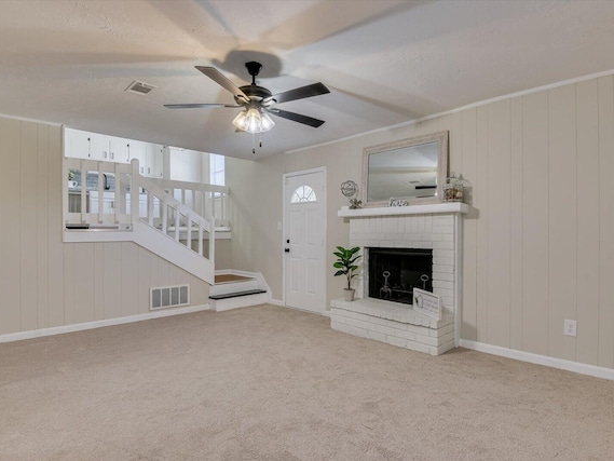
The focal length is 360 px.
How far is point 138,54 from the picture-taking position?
2512mm

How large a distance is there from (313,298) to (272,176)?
2087mm

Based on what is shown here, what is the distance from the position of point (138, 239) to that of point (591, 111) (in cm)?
504

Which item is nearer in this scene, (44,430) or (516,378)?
(44,430)

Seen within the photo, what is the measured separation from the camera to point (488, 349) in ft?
10.9

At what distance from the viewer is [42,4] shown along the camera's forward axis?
1.97 meters

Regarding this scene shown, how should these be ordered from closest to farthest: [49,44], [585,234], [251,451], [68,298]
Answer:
[251,451] < [49,44] < [585,234] < [68,298]

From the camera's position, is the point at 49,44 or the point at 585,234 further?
the point at 585,234

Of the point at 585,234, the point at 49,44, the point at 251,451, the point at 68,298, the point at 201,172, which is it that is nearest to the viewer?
the point at 251,451

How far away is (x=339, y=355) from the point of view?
129 inches

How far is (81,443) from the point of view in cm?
196

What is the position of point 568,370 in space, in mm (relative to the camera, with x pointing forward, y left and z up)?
(2850, -2153, -1157)

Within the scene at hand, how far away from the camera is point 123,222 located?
4.66m

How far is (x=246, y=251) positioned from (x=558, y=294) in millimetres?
4666

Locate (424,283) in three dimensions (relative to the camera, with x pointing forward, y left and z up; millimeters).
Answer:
(3871, -1298, -584)

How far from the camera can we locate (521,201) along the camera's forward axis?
3167 millimetres

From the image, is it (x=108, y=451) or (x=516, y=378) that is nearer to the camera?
(x=108, y=451)

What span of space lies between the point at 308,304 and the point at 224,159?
11.3 ft

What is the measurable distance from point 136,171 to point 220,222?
6.88ft

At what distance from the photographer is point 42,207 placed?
4.12m

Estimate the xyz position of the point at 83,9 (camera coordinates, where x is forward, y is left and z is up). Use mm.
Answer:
(2013, 1231, 1221)

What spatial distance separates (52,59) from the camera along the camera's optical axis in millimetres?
2609

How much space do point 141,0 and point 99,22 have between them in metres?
0.39
